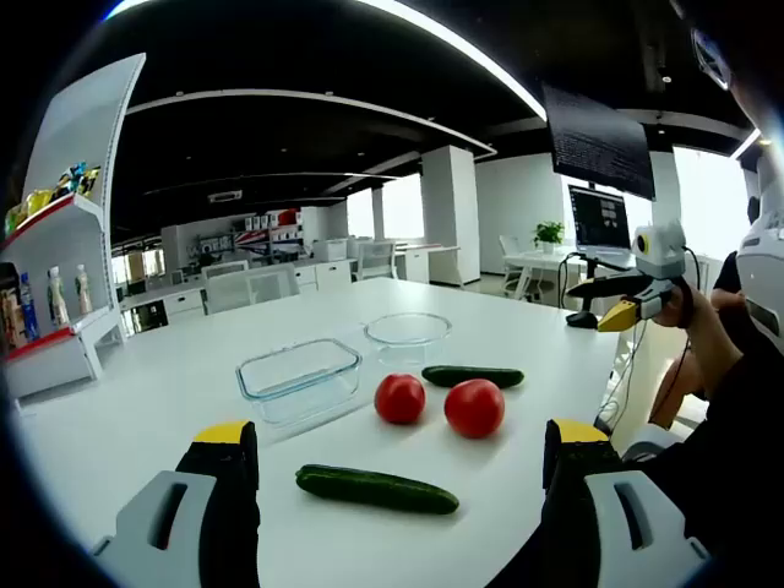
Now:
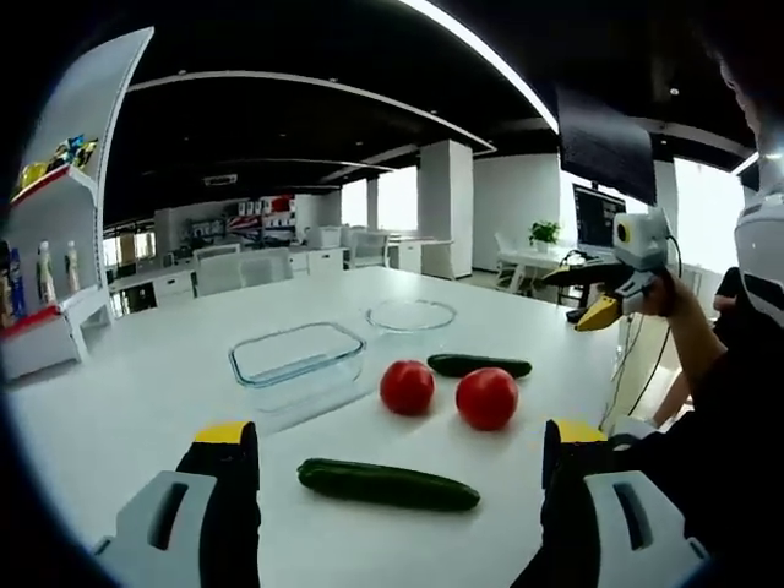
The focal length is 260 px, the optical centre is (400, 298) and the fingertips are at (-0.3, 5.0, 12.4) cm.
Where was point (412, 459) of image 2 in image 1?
[402, 466]
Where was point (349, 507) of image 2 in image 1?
[343, 510]
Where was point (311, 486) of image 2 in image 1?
[308, 490]
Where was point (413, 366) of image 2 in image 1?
[404, 380]
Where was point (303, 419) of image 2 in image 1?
[304, 430]
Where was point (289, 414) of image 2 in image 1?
[291, 425]
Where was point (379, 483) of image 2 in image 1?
[371, 487]
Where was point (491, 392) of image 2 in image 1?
[477, 403]
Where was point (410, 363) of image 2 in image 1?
[403, 376]
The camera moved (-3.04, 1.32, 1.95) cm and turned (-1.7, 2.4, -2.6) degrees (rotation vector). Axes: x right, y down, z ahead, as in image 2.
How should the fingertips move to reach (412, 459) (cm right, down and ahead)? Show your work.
Match in image 1: (402, 466)
Lens distortion: too large to triangulate
Depth by eye ≈ 23.6 cm
Right of the camera ≈ 1.2 cm
Down from the camera ≈ 17.1 cm
From the fingertips = (right, down, depth) - fingertips = (1.2, 17.1, 23.6) - (-0.3, 5.0, 12.4) = (1.5, 12.1, 11.2) cm
Would closing now pinch that exact spot? no
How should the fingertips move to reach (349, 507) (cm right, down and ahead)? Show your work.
Match in image 1: (343, 510)
Lens distortion: too large to triangulate
Depth by eye ≈ 17.5 cm
Right of the camera ≈ -4.6 cm
Down from the camera ≈ 19.0 cm
From the fingertips = (right, down, depth) - fingertips = (-4.6, 19.0, 17.5) - (-0.3, 5.0, 12.4) = (-4.3, 14.0, 5.1) cm
Would closing now pinch that exact spot? no
